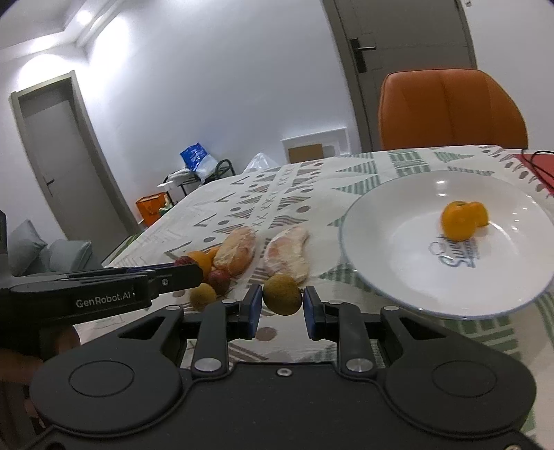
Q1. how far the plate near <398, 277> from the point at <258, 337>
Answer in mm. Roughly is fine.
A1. 124 millimeters.

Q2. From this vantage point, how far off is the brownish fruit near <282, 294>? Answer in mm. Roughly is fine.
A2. 130 millimeters.

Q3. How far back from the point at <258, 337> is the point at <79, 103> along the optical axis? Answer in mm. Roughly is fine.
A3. 1535 millimeters.

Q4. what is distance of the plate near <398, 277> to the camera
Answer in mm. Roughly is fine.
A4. 195 millimeters.

